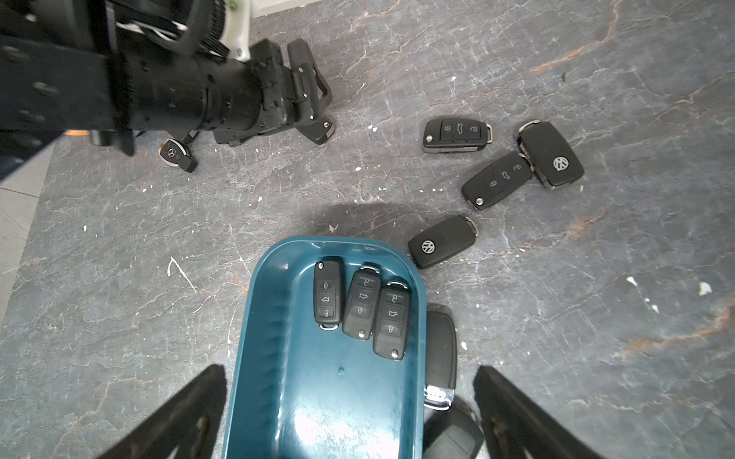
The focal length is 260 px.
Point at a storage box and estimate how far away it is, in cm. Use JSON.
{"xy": [318, 397], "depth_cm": 27.2}
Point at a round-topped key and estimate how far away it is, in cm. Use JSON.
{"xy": [177, 155], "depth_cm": 38.1}
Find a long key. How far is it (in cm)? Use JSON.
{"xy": [438, 350], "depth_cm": 24.0}
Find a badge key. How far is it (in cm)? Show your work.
Pixel: (441, 240)
Opposite edges: (434, 225), (451, 256)
Size in the image = sqrt((451 - 434)**2 + (256 - 225)**2) = 35 px
Physical size ~ 3.4 cm
Distance = focal length * physical size / size in the image = 260 * 3.4 / 35 = 25.3 cm
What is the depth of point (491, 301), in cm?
25.1
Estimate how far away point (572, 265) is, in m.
0.239
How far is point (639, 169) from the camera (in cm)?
24.0
